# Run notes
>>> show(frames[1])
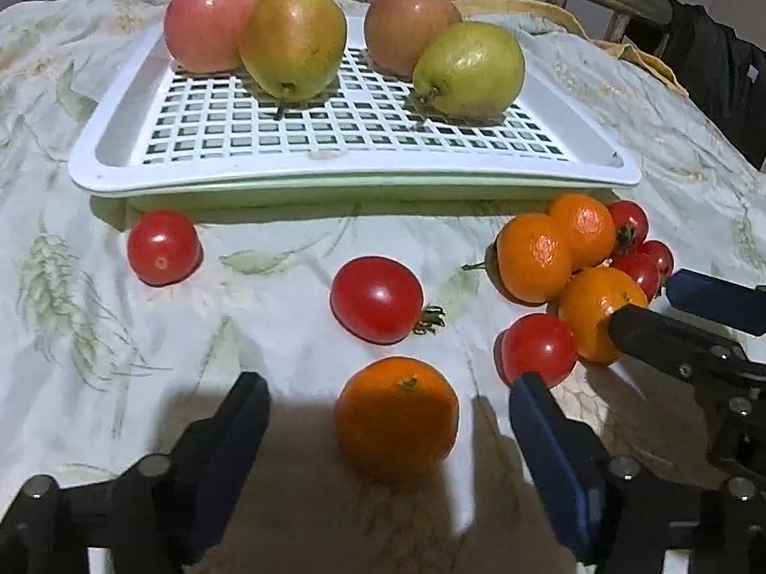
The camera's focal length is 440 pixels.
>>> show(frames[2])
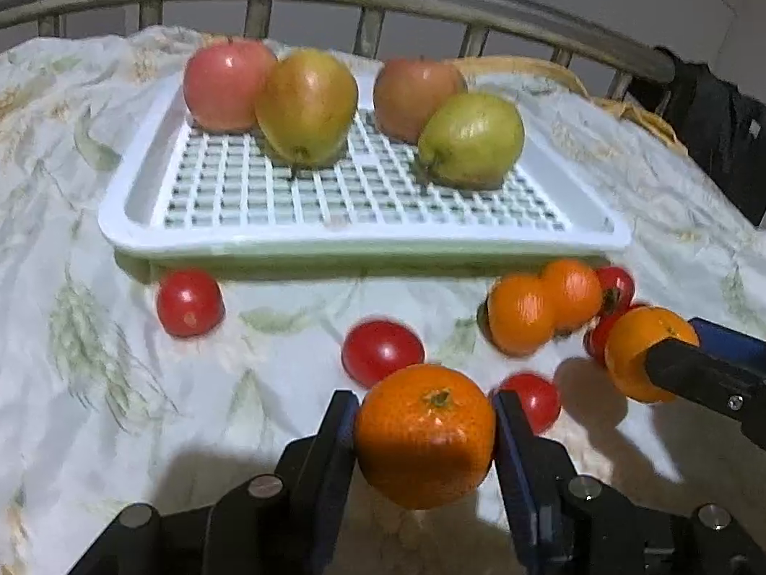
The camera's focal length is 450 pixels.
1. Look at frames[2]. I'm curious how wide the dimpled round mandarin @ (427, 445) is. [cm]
~3.6 cm
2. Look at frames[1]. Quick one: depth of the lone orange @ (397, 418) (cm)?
~11.5 cm
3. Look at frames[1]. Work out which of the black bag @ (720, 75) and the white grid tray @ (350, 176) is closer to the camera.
The white grid tray
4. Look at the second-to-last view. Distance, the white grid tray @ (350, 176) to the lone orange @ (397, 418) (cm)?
~10.0 cm
